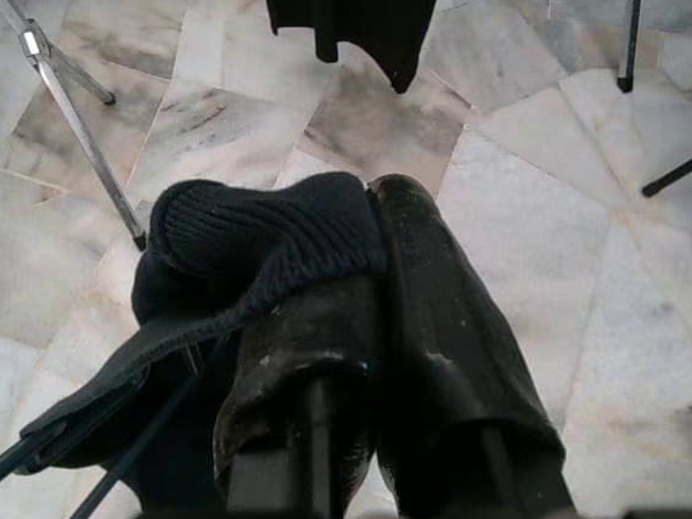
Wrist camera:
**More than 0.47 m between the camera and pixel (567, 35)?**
yes

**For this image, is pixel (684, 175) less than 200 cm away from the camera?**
yes

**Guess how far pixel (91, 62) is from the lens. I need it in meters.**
~1.164 m

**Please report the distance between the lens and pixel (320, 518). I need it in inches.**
~2.7 in

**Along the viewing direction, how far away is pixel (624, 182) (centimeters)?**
~98.0 cm

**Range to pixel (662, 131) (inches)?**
~40.4 in

